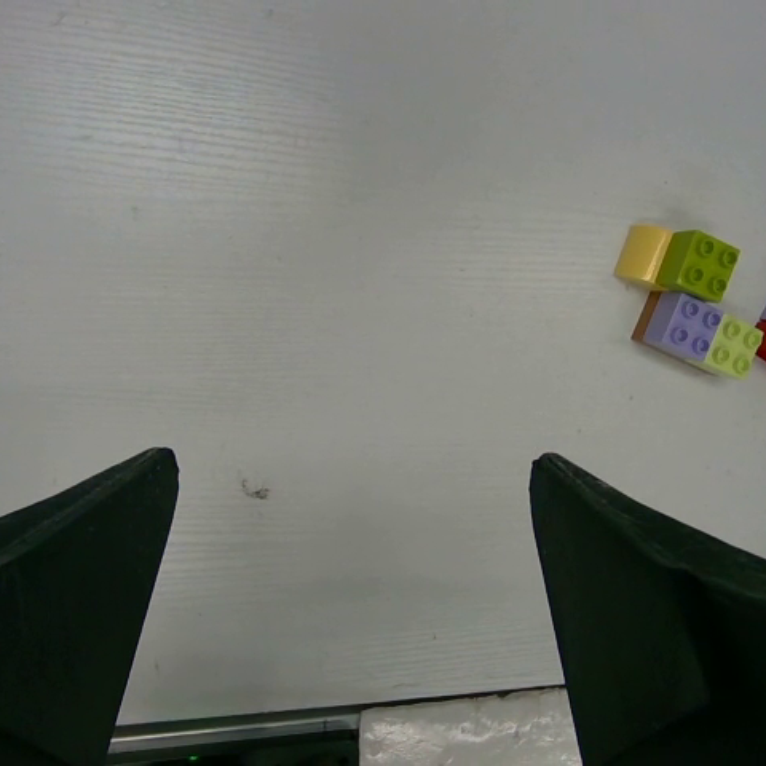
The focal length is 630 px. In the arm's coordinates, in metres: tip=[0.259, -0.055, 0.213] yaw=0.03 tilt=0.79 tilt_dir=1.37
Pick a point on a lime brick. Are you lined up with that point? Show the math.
Lime brick: pixel (699, 262)
Spot straight below the gripper: (280, 382)
Error right in the picture ≈ 0.226 m
Error up in the picture ≈ 0.066 m
Picture right, in the arm's axes = (cos(yaw), sin(yaw)) = (cos(0.03), sin(0.03)) = (1.000, 0.030)
Picture up, in the arm's axes = (-sin(yaw), cos(yaw)) = (-0.030, 1.000)
Move = error right × picture right + error up × picture up = 0.226 × (1.000, 0.030) + 0.066 × (-0.030, 1.000) = (0.224, 0.073) m
New position = tip + move = (0.259, -0.055) + (0.224, 0.073) = (0.483, 0.018) m
Distance to move = √(0.224² + 0.073²) = 0.236 m
Lined up (within 0.02 m)? 0.236 ≥ 0.02, so no
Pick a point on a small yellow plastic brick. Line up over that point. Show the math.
Small yellow plastic brick: pixel (645, 246)
Spot straight below the gripper: (280, 382)
Error right in the picture ≈ 0.208 m
Error up in the picture ≈ 0.077 m
Picture right, in the arm's axes = (cos(yaw), sin(yaw)) = (cos(0.03), sin(0.03)) = (1.000, 0.030)
Picture up, in the arm's axes = (-sin(yaw), cos(yaw)) = (-0.030, 1.000)
Move = error right × picture right + error up × picture up = 0.208 × (1.000, 0.030) + 0.077 × (-0.030, 1.000) = (0.206, 0.083) m
New position = tip + move = (0.259, -0.055) + (0.206, 0.083) = (0.465, 0.028) m
Distance to move = √(0.206² + 0.083²) = 0.222 m
Lined up before the move (within 0.02 m)? 0.222 ≥ 0.02, so no
